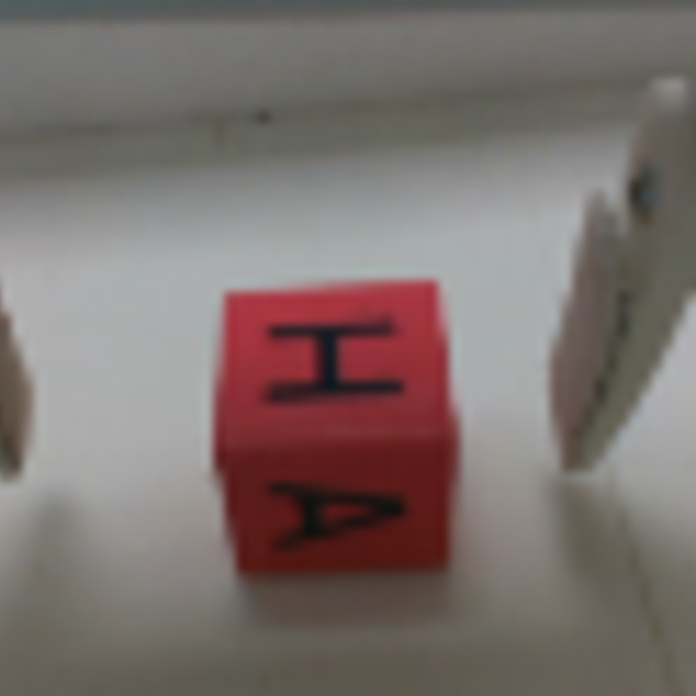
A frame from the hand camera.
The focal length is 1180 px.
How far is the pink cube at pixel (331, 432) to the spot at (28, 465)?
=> 6.8 cm.
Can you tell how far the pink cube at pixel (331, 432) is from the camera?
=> 16.0 cm.
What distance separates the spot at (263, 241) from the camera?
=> 24.0 cm.
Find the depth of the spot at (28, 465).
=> 20.2 cm.
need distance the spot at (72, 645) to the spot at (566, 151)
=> 14.7 cm.
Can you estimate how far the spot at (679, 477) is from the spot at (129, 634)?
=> 9.2 cm.
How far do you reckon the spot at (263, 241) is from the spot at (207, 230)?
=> 1.3 cm.
